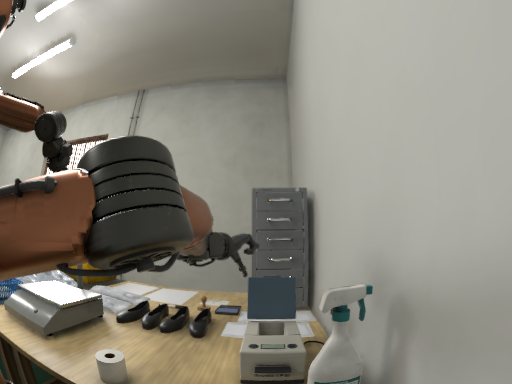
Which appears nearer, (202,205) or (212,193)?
(202,205)

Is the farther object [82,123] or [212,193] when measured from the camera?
[82,123]

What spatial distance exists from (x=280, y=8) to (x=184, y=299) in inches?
84.04

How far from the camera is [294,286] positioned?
0.674 m

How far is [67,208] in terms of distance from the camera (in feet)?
0.389

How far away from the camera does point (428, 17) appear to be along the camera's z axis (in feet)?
0.638

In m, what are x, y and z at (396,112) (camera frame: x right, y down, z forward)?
(0.252, -0.142, 0.345)

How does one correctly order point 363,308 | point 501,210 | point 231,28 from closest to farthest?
point 501,210
point 363,308
point 231,28

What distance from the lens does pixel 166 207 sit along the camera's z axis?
0.154m

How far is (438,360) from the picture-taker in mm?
182

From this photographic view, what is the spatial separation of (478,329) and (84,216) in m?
0.383

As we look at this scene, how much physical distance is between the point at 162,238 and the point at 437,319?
1.143ft

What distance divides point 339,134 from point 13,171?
4.584m

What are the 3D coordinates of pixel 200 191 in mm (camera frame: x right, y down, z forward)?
(-506, -5, 2069)

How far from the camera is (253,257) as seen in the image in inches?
43.22

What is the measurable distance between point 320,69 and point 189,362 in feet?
3.756

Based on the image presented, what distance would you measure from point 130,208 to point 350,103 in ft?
2.001

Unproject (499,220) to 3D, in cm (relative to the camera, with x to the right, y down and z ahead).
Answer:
(24.4, 2.9, 13.7)

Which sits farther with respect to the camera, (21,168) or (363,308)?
(21,168)

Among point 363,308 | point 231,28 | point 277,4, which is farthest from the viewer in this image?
point 231,28

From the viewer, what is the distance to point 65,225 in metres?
0.116

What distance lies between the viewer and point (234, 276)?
6.230 feet

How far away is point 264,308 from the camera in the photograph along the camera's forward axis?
647 mm
